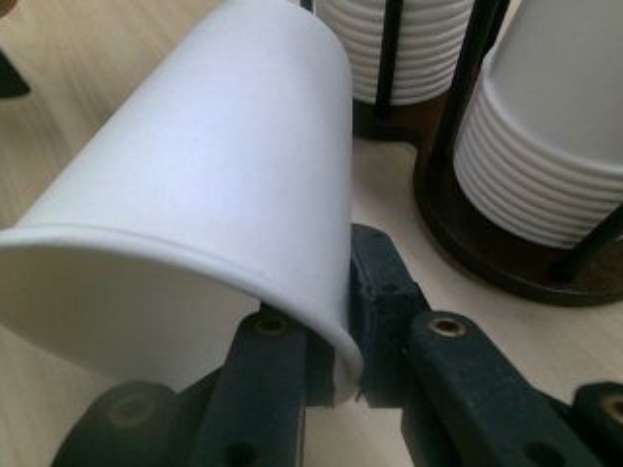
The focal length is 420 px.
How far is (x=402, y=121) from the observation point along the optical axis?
0.652 ft

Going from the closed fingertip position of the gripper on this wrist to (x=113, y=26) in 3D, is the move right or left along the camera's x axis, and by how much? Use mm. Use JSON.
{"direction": "left", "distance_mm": 134}

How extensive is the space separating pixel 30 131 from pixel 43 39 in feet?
0.28

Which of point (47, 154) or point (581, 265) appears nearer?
point (581, 265)

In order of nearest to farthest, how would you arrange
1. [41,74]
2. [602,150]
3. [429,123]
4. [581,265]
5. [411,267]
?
[602,150] < [581,265] < [411,267] < [429,123] < [41,74]

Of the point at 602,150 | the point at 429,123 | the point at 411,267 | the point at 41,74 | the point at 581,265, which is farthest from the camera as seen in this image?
the point at 41,74

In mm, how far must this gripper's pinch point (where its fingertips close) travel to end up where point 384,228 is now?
73

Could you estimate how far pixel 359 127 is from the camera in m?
0.20

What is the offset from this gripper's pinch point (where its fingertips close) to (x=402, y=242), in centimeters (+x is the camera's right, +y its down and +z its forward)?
(3.2, -0.3, 6.4)

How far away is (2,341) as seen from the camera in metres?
0.16

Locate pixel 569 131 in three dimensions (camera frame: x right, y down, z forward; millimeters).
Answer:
(74, -29, 123)

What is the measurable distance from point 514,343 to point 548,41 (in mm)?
99

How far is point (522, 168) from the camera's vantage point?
0.459ft

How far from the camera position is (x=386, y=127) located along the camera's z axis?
0.20 m

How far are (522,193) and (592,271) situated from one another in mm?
41

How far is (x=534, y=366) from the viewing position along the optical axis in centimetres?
14.9

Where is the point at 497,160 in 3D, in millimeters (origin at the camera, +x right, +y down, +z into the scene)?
(64, -25, 147)

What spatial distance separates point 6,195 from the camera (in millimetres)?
197

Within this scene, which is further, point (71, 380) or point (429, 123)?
point (429, 123)

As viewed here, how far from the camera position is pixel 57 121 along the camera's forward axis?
22.3cm

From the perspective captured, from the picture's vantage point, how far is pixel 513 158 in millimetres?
141

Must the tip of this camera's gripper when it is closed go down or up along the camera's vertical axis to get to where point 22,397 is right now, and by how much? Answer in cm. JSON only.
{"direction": "down", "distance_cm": 5.3}

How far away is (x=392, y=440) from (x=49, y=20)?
32.4 cm

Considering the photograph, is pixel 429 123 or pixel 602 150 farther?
pixel 429 123

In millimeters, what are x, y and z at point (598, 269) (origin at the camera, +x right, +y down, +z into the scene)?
(104, 13, 155)
